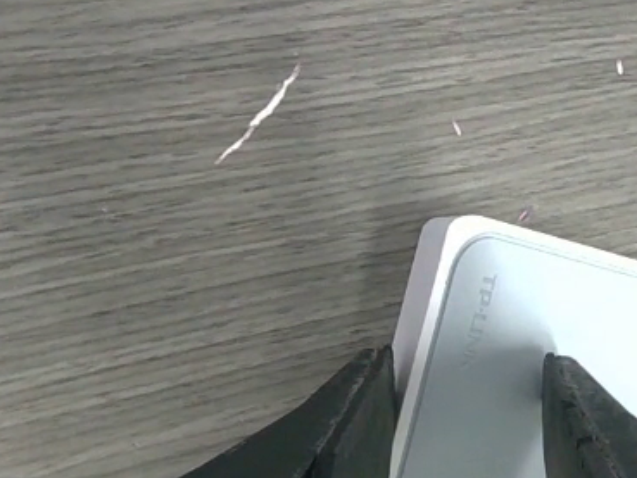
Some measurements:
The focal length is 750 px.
Depth of the spot at [316, 12] from the viewer? Give it in cm. No need to be exact.
16
Depth of the spot at [9, 95] from the viewer? Give it in cm. No need to be exact.
16
Depth of the spot at [618, 347] from the viewer? Give it in cm. No need to be exact.
14
Depth of the spot at [104, 128] from the viewer? Give it in cm. No need to be exact.
16
Depth of the spot at [532, 190] from the viewer? Give it in cm. No need to be exact.
17
Depth of the spot at [171, 145] from the viewer? Give it in cm. No need to be exact.
16
